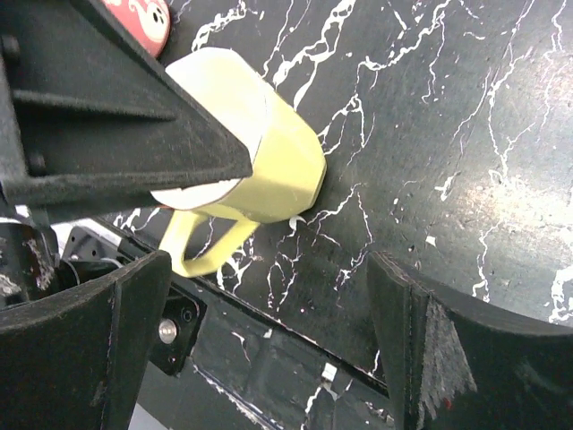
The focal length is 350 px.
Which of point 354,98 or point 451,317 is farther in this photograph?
point 354,98

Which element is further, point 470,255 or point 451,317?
point 470,255

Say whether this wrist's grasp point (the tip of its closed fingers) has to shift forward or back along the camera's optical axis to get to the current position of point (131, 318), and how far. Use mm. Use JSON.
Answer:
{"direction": "back", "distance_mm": 42}

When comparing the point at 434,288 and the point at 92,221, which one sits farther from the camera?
the point at 92,221

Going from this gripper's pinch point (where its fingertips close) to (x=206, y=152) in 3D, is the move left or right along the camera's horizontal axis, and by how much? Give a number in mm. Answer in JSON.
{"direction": "left", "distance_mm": 21}

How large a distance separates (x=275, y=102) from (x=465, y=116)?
129 millimetres

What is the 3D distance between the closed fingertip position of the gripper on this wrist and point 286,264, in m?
0.119

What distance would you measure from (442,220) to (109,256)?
1.003ft

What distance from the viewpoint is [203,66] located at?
17.5cm

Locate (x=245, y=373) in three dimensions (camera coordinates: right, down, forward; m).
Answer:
(-0.032, 0.121, 0.274)

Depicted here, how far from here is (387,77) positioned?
250 mm

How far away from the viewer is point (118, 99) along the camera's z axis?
107 millimetres

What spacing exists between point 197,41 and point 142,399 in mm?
339

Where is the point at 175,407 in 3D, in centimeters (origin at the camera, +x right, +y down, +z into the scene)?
(-9.5, 16.0, 29.7)

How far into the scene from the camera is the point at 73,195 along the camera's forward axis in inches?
3.57

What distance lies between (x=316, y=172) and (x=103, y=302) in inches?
6.57

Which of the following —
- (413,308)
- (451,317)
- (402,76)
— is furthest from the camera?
(402,76)

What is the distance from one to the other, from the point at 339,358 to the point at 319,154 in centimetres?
14.1

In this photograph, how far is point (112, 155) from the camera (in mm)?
104

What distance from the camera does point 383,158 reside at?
0.801 feet

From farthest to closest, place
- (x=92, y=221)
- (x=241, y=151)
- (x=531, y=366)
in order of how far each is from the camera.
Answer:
(x=92, y=221) → (x=241, y=151) → (x=531, y=366)

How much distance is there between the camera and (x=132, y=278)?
10.9cm

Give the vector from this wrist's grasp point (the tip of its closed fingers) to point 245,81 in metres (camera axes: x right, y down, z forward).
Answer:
(-0.012, -0.083, 0.022)

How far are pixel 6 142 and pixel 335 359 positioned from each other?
0.224 m

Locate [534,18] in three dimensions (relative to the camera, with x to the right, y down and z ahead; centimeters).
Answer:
(15.2, -12.2, 21.3)

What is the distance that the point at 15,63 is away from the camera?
0.089 m

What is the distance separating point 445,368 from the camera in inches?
3.13
